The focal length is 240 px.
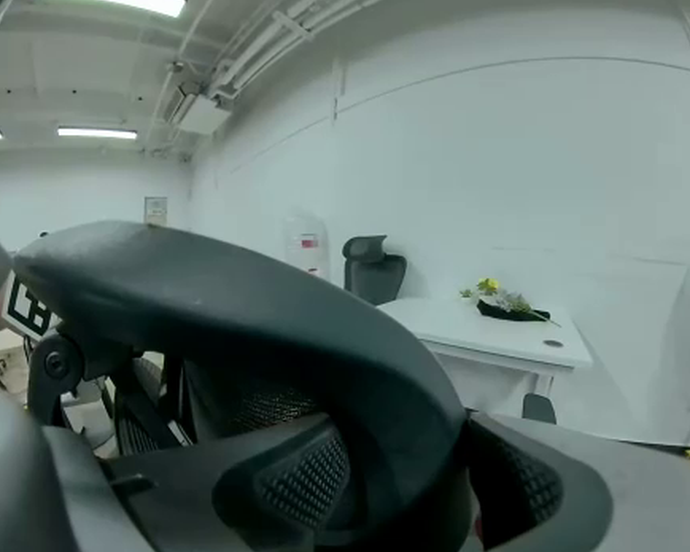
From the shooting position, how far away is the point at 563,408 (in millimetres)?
968

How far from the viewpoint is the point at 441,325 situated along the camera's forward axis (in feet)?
3.197

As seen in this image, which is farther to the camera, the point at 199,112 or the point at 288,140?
the point at 199,112

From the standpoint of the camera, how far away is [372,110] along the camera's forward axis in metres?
1.761

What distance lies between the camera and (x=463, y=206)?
133.9cm

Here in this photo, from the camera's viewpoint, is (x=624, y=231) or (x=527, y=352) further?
(x=624, y=231)

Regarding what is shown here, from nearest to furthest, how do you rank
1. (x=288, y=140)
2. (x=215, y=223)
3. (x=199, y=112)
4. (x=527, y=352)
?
(x=527, y=352)
(x=288, y=140)
(x=199, y=112)
(x=215, y=223)

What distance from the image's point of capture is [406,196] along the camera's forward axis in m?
1.608

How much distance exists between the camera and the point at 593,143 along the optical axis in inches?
31.62

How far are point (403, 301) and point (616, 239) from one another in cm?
125.5

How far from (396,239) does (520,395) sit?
4.360ft

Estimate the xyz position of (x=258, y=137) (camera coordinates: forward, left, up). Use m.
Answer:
(2.971, 1.153, 1.748)

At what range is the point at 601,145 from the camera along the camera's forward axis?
30.48 inches

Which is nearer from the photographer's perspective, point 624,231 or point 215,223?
point 624,231

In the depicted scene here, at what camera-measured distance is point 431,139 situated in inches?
57.05

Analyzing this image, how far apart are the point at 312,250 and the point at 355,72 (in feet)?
5.360

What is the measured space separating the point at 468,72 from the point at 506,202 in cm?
96.0

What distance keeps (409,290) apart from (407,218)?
19.32 inches

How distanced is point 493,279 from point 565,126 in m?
0.982

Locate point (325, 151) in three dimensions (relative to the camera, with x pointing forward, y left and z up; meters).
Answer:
(2.139, 0.207, 1.110)

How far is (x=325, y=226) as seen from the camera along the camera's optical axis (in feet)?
7.128

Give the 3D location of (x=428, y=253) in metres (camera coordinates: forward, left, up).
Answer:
(1.521, -0.531, 0.149)

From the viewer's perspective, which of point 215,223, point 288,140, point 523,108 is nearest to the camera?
point 523,108
